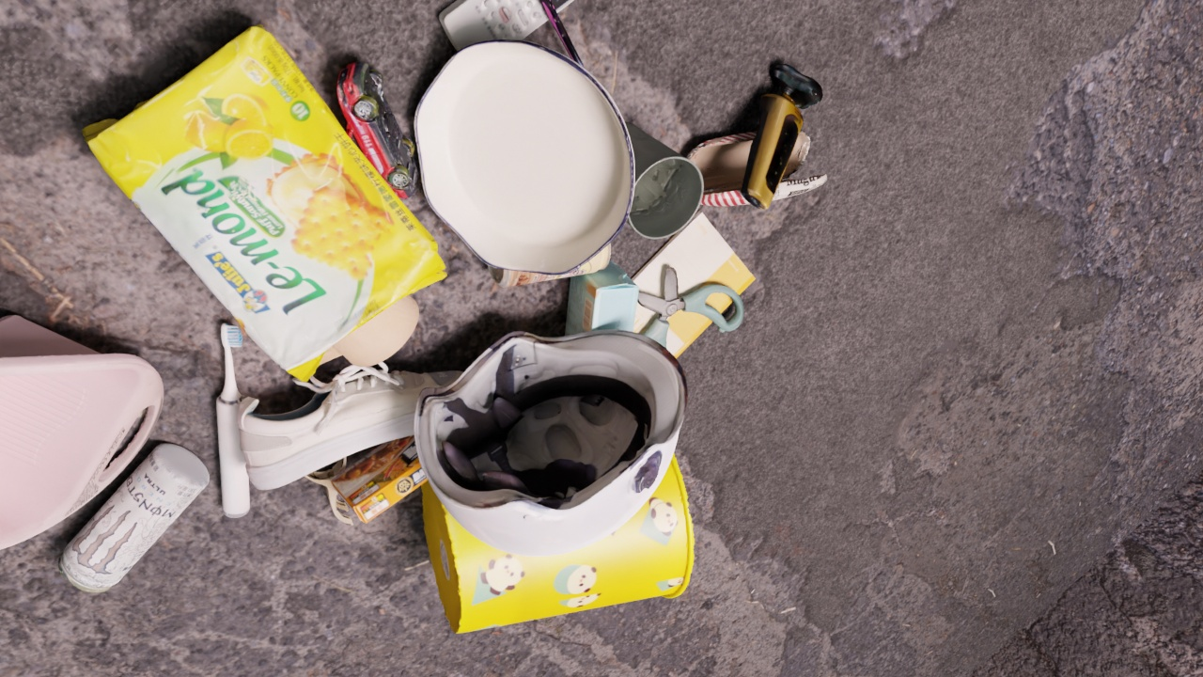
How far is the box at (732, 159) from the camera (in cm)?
93.3
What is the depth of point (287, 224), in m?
0.637
